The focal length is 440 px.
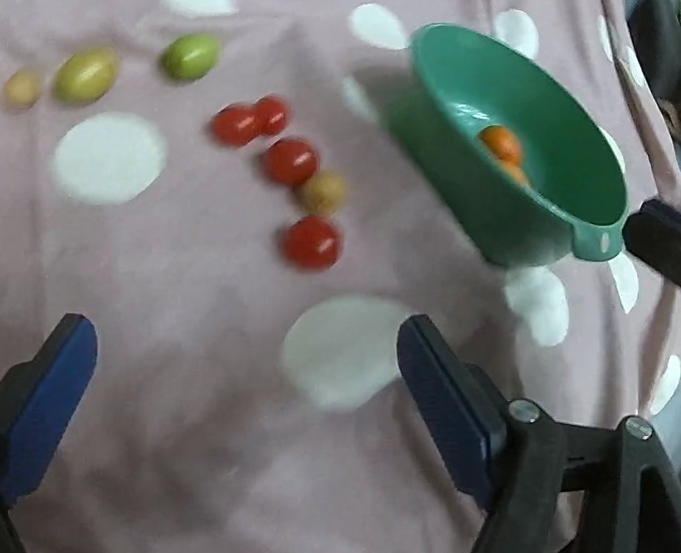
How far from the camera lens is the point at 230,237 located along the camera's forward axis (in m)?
0.24

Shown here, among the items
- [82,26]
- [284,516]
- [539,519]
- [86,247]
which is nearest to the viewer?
[539,519]

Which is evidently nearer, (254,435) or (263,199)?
(254,435)

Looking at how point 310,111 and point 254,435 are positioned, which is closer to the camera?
point 254,435

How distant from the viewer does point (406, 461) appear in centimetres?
20.3

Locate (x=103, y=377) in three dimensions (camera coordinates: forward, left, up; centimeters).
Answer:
(16.6, 9.8, -4.7)

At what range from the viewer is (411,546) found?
0.19m

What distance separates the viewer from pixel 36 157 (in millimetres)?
210

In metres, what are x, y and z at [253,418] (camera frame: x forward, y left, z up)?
(0.169, 0.033, -0.058)

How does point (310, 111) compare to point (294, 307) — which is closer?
point (294, 307)

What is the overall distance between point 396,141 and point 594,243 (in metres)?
0.14

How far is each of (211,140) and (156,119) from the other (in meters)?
0.04

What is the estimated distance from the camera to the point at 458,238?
0.25m

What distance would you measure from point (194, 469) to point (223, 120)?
0.20 metres

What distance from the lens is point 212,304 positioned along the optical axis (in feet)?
0.69

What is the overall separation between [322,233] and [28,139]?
19.2 centimetres

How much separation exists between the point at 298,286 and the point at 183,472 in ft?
0.38

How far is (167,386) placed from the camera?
0.17m

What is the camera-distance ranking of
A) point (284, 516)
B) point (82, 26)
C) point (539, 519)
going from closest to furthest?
1. point (539, 519)
2. point (284, 516)
3. point (82, 26)

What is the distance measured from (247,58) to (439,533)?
34.1 cm

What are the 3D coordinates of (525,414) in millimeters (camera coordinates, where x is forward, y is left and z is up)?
(79, -37, -28)

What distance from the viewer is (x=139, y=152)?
0.24 meters

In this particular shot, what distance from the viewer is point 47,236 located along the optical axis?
19.2cm
